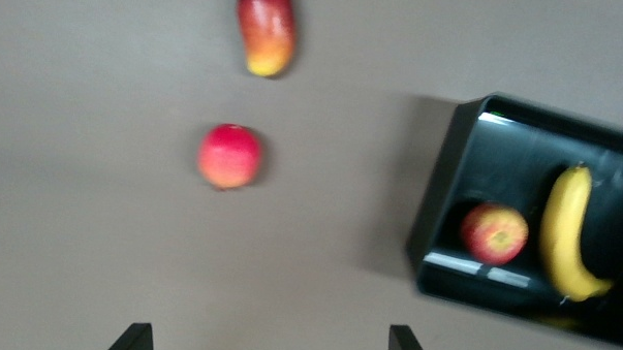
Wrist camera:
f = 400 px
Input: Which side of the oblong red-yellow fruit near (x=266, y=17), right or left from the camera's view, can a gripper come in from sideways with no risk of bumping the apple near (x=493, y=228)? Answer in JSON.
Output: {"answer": "left"}
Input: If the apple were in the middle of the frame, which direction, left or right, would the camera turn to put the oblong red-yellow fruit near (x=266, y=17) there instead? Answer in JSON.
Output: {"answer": "left"}
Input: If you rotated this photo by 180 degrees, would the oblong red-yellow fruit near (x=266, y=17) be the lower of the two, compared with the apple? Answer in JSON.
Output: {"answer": "yes"}
